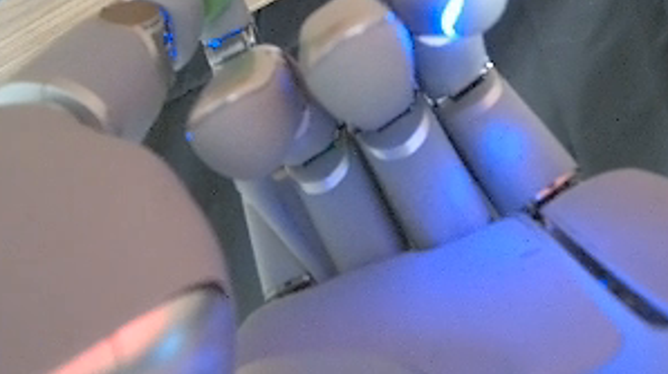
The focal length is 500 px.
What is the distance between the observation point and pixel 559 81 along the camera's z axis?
455 mm

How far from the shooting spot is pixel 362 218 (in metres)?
0.10

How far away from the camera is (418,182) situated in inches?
3.60

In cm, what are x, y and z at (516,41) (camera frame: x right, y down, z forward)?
(17.6, -12.9, 46.3)

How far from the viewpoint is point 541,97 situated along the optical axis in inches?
18.26

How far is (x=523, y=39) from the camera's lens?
18.12 inches

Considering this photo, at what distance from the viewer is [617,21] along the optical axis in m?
0.42

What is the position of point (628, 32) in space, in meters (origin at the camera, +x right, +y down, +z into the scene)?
(0.262, -0.126, 0.423)

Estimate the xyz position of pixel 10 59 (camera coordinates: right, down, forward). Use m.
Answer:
(-0.288, -0.106, 0.446)

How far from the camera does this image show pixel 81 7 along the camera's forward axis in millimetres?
397

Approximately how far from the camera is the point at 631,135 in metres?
0.44

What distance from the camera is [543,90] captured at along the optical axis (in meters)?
0.46
